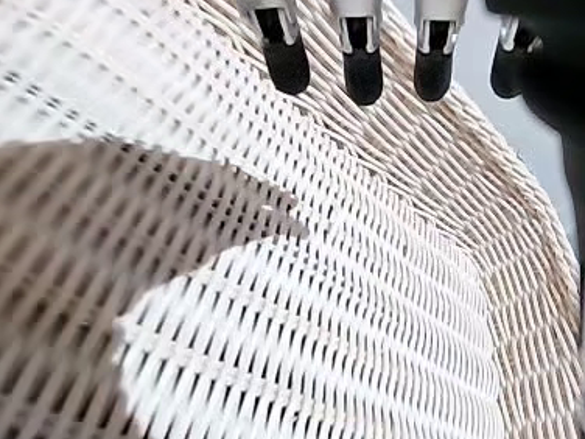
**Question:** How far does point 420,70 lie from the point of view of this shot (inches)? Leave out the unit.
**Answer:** 6.0

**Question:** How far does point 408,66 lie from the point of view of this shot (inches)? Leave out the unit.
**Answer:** 10.2

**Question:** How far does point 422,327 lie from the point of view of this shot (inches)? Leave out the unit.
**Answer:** 9.6

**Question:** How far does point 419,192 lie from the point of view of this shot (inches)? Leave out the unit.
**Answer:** 11.8

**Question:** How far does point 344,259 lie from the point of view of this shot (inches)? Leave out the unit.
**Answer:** 9.1

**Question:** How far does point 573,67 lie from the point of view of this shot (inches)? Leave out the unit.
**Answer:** 2.0

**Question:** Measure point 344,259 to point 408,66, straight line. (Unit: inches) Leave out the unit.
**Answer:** 4.5

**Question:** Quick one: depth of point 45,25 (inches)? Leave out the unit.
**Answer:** 7.0

